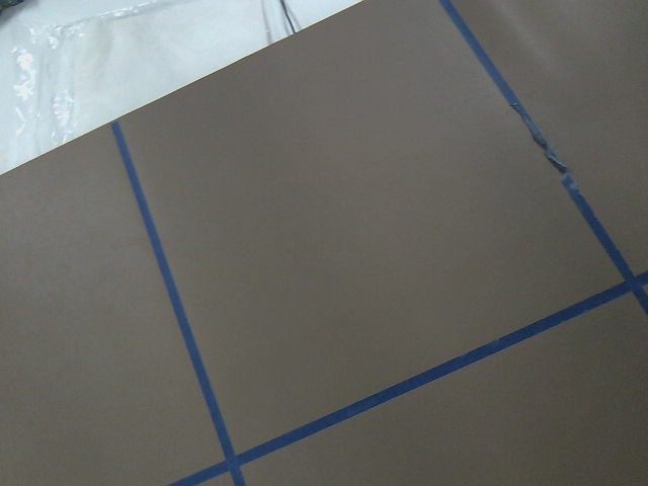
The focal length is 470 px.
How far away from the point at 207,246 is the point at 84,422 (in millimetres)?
211

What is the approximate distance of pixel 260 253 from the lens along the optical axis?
481mm

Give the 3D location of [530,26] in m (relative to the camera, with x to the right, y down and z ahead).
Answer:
(0.218, -0.233, 0.499)

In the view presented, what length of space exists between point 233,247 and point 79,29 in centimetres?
44.1

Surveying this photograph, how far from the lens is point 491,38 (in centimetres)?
50.2

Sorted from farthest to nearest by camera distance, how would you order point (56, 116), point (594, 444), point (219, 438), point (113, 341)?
point (56, 116), point (113, 341), point (219, 438), point (594, 444)

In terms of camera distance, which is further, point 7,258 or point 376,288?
point 7,258

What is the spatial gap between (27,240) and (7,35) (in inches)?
14.61

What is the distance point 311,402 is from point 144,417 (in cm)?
16.6

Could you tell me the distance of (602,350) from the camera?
413 mm

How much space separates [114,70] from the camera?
2.070ft

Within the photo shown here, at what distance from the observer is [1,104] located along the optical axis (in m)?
0.65

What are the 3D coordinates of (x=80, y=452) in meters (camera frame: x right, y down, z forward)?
(-0.239, 0.202, 0.460)

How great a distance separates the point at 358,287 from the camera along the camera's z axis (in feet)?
1.50

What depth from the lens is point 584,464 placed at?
1.293 feet

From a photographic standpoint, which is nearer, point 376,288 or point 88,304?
point 376,288

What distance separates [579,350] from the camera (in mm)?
416

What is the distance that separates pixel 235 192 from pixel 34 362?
0.27 metres

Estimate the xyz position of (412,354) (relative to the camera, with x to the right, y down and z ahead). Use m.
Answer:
(0.082, 0.101, 0.436)

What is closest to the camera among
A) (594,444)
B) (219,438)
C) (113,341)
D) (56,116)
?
(594,444)

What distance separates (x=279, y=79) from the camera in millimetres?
528

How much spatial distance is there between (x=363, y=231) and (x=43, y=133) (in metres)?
0.46
